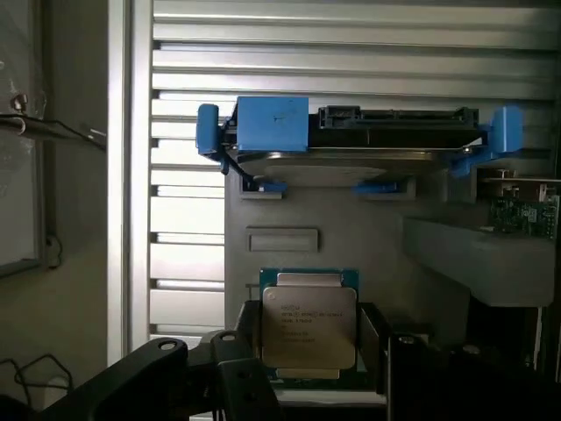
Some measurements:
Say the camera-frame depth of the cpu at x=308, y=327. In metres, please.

0.146

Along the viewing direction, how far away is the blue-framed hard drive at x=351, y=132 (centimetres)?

12.9

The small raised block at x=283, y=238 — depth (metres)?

0.270

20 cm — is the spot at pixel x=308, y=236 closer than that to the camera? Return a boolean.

False

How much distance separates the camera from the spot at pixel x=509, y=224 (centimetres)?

23.0

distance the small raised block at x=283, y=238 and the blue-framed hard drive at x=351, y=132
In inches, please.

6.0

